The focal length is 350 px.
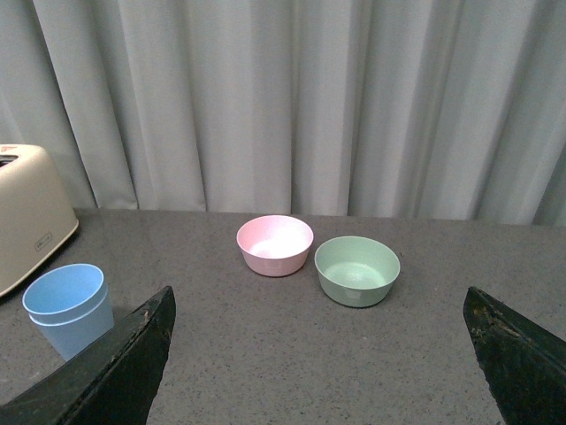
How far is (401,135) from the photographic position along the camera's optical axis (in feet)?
2.037

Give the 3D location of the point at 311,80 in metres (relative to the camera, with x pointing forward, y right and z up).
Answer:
(0.589, 0.047, 0.229)

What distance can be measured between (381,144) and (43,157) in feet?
1.868

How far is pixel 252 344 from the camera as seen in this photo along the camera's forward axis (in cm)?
42.6

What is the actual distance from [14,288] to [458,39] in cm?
79.6

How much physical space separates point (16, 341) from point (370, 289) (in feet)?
1.475

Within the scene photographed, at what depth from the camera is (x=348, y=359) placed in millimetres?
407

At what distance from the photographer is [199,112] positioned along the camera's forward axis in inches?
24.37

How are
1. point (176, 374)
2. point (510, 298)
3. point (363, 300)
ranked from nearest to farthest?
point (176, 374) → point (363, 300) → point (510, 298)

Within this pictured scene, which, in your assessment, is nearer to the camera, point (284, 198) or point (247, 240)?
point (247, 240)

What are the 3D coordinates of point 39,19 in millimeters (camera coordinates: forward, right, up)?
(523, -365, 294)

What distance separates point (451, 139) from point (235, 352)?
1.730 ft

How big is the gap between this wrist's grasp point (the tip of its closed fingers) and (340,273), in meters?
0.447

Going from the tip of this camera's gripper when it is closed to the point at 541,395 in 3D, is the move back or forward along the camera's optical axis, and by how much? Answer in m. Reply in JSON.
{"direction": "back", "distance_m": 0.027}

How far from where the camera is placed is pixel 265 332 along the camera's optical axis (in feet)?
1.451

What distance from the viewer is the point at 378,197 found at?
27.67 inches

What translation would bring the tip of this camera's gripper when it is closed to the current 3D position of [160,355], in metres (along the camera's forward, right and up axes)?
(-0.011, -0.039, -0.013)

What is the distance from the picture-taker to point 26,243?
52.2cm

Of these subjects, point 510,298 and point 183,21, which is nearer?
point 510,298

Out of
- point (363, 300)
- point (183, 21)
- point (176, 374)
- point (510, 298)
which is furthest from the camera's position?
point (183, 21)

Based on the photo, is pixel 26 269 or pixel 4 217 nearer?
pixel 4 217

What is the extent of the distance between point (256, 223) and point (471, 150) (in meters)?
0.407

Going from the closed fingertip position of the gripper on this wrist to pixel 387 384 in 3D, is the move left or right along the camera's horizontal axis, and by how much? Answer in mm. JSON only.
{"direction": "right", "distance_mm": 105}

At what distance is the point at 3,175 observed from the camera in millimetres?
484

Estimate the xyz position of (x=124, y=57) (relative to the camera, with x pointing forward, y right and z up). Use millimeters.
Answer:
(574, -262, 262)

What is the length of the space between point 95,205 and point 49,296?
0.379 meters

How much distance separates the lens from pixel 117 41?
0.563 m
